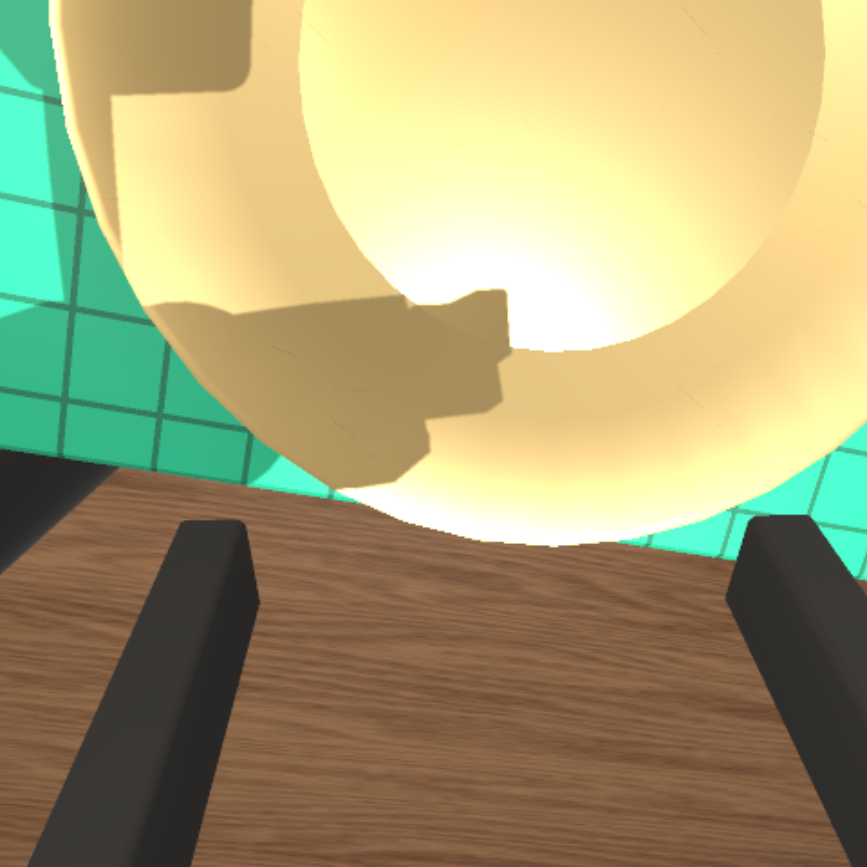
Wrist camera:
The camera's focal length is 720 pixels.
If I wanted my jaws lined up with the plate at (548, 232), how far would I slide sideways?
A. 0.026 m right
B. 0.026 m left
A. 0.026 m right
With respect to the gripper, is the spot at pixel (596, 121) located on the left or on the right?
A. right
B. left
A. right
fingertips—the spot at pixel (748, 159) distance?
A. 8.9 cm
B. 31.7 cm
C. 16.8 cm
C. 16.8 cm
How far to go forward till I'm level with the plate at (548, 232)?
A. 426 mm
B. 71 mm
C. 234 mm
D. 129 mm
D. 129 mm
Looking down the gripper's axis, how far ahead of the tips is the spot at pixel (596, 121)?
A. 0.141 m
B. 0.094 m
A. 0.141 m
